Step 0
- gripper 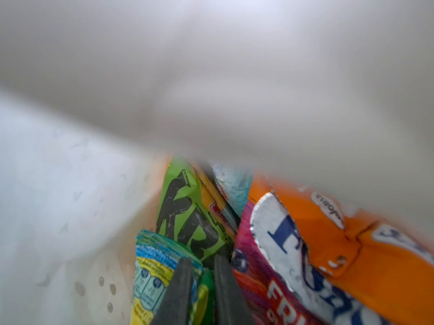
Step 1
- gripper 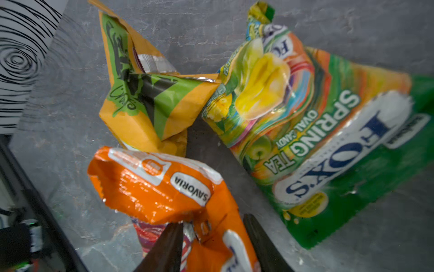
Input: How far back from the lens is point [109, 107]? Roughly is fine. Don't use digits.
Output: Twelve centimetres.
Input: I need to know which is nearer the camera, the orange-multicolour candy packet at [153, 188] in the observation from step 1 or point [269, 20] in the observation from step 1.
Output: The orange-multicolour candy packet at [153, 188] in the observation from step 1.
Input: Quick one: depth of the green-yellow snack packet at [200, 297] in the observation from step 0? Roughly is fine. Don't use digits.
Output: Seven centimetres.
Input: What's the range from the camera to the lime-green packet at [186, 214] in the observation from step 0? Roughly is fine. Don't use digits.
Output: Twelve centimetres.
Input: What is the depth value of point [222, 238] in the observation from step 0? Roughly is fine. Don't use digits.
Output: Eleven centimetres.
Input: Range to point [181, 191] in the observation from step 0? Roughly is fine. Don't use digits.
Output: Twelve centimetres.
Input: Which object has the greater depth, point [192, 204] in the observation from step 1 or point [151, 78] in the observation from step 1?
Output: Point [151, 78] in the observation from step 1.
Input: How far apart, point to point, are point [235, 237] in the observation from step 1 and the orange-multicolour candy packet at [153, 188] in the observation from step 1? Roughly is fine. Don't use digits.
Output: Four centimetres.
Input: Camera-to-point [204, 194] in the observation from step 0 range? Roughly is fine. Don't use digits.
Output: Twelve centimetres.
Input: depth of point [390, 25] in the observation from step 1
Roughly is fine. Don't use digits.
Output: Thirteen centimetres.
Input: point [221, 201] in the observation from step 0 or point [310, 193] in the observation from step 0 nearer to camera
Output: Point [310, 193] in the observation from step 0.
